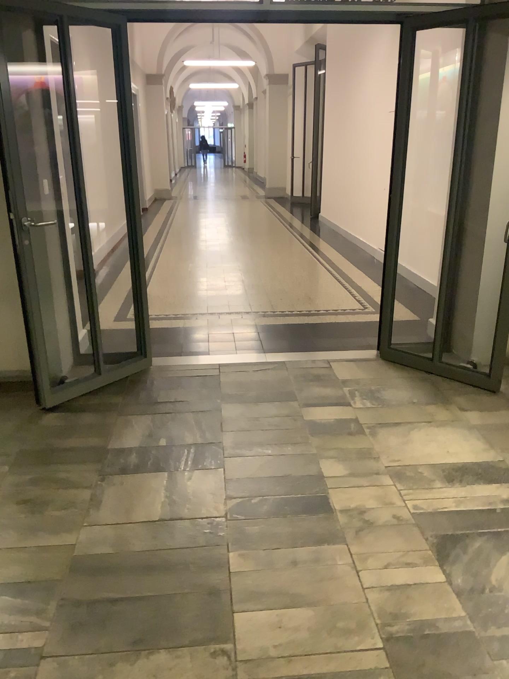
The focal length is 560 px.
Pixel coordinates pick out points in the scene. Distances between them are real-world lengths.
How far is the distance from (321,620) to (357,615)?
0.12m

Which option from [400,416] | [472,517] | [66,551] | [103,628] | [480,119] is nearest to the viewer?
[103,628]

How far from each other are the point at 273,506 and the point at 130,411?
1159 mm

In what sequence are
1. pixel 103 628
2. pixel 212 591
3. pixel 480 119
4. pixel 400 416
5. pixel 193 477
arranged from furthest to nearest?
pixel 480 119 > pixel 400 416 > pixel 193 477 > pixel 212 591 > pixel 103 628

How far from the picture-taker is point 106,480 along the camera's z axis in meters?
2.57

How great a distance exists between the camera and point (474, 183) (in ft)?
11.8

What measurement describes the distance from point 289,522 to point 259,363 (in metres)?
1.67

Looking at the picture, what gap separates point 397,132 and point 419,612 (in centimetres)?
273

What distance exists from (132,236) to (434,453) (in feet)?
7.20

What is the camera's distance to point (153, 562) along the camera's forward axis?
207cm

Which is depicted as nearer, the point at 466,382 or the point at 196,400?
the point at 196,400

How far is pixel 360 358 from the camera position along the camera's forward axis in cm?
394

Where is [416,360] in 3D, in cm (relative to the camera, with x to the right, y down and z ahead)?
(108, 19, 375)

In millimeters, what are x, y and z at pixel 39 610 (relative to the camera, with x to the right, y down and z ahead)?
(-708, 921, 1869)

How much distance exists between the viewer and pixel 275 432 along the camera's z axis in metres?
2.97

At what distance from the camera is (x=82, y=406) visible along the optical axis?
10.7ft

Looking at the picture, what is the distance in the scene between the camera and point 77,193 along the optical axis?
3641mm

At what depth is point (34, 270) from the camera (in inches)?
123

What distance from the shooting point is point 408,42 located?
10.8ft

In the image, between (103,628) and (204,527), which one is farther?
(204,527)

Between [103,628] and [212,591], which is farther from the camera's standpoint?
[212,591]

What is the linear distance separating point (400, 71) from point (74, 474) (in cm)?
289

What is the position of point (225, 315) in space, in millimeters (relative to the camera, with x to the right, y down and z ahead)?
(-241, -141, 4836)
